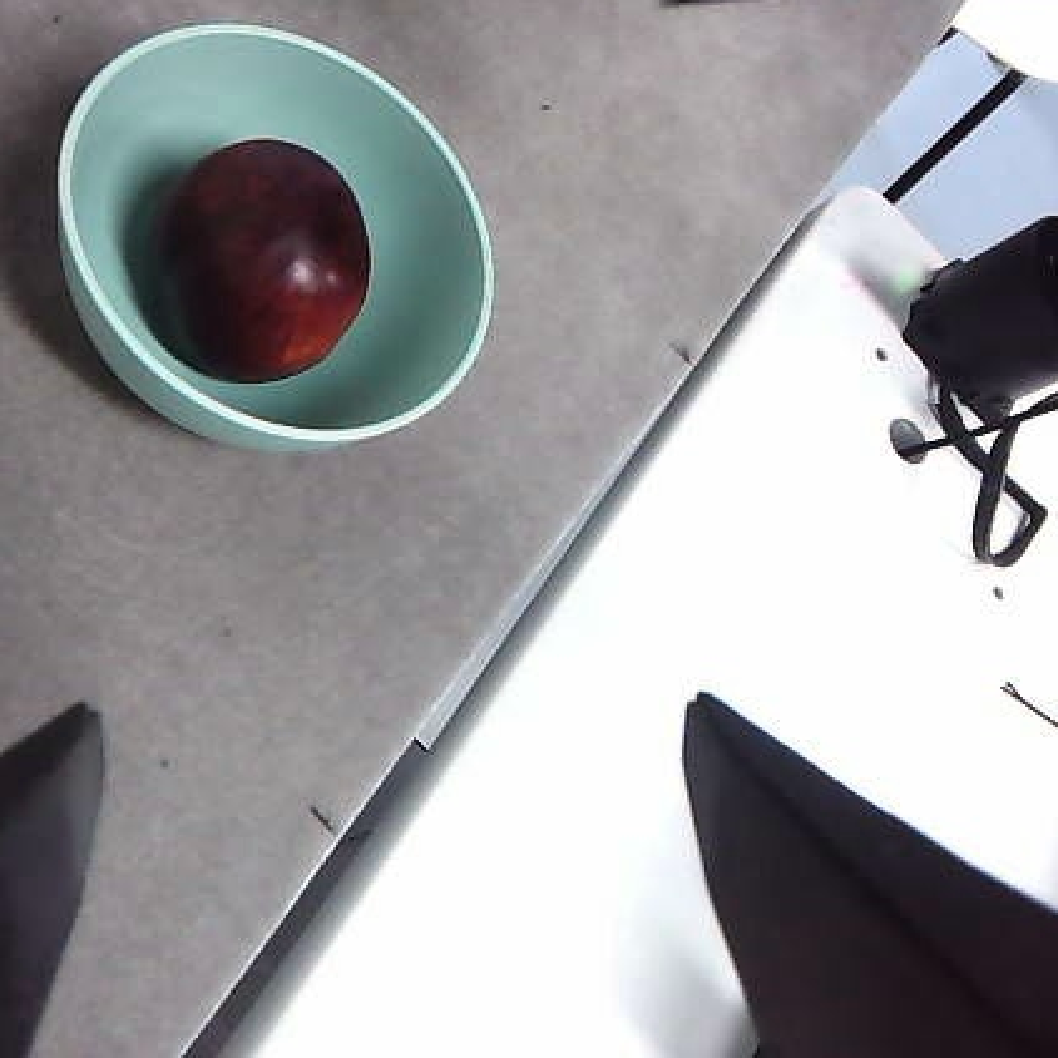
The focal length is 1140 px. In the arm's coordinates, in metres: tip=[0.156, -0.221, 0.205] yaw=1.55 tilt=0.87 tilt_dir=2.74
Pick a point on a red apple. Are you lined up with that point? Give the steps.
Red apple: at (264, 267)
Where the gripper would land, going straight down: (100, 875)
Gap right in the image ≈ 0.015 m
Gap up in the image ≈ 0.141 m
Image right, in the arm's axes = (cos(yaw), sin(yaw)) = (cos(1.55), sin(1.55)) = (0.021, 1.000)
Image up, in the arm's axes = (-sin(yaw), cos(yaw)) = (-1.000, 0.021)
Move = gap right · image right + gap up · image up = 0.015 · (0.021, 1.000) + 0.141 · (-1.000, 0.021) = (-0.141, 0.018) m
New position = tip + move = (0.156, -0.221) + (-0.141, 0.018) = (0.015, -0.203) m
Distance to move = √((-0.141)² + 0.018²) = 0.142 m
Lined up (within 0.02 m)? 0.142 ≥ 0.02, so no
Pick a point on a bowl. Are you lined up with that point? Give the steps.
Bowl: at (196, 91)
Where the gripper would land, going straight down: (100, 875)
Gap right in the image ≈ -0.003 m
Gap up in the image ≈ 0.204 m
Image right, in the arm's axes = (cos(yaw), sin(yaw)) = (cos(1.55), sin(1.55)) = (0.021, 1.000)
Image up, in the arm's axes = (-sin(yaw), cos(yaw)) = (-1.000, 0.021)
Move = gap right · image right + gap up · image up = -0.003 · (0.021, 1.000) + 0.204 · (-1.000, 0.021) = (-0.204, 0.001) m
New position = tip + move = (0.156, -0.221) + (-0.204, 0.001) = (-0.048, -0.220) m
Distance to move = √((-0.204)² + 0.001²) = 0.204 m
Lined up (within 0.02 m)? 0.204 ≥ 0.02, so no
